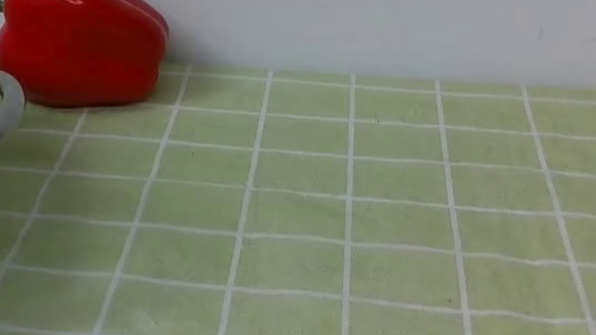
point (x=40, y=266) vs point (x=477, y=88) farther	point (x=477, y=88)
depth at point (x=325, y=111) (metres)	0.509
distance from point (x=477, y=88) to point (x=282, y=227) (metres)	0.171
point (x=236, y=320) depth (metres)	0.365
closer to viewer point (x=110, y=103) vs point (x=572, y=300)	point (x=572, y=300)
